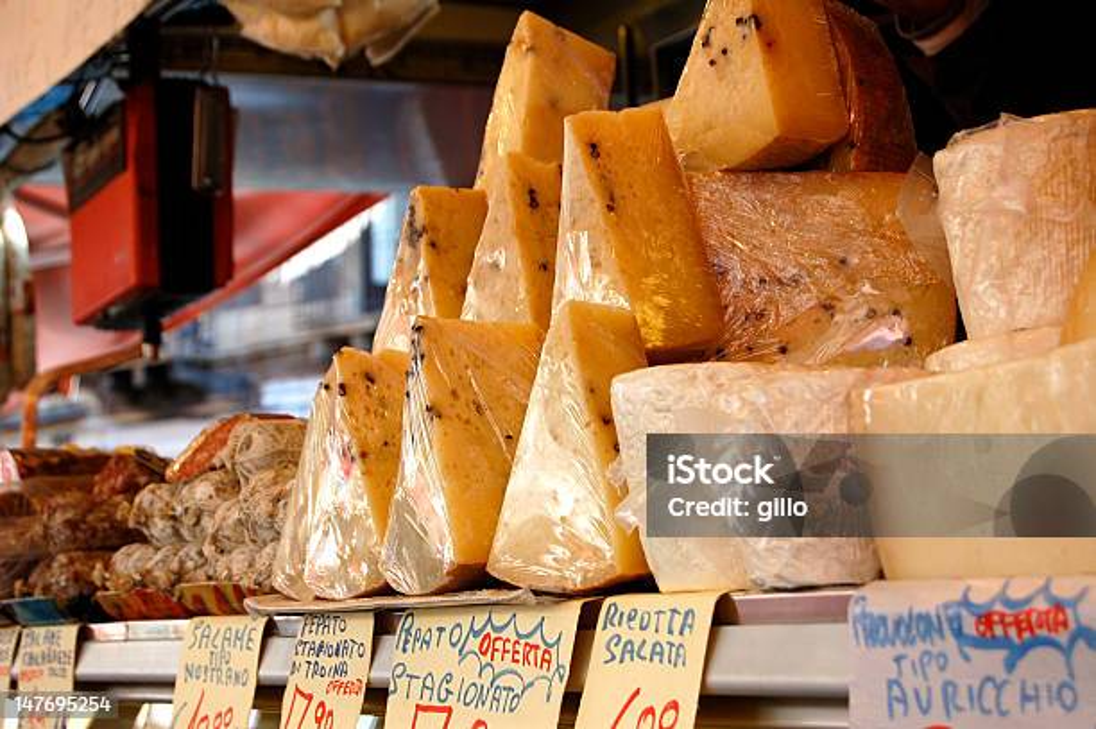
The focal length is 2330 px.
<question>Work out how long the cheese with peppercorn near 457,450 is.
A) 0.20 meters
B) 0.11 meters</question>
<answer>A</answer>
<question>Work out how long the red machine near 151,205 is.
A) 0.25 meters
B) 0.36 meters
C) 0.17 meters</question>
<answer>B</answer>
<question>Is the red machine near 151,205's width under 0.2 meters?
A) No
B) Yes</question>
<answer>A</answer>
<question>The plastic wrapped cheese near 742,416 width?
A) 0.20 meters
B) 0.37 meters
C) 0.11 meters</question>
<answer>A</answer>
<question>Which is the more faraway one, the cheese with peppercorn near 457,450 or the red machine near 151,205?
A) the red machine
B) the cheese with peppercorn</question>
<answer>A</answer>
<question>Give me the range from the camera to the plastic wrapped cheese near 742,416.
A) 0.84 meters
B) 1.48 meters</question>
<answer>B</answer>
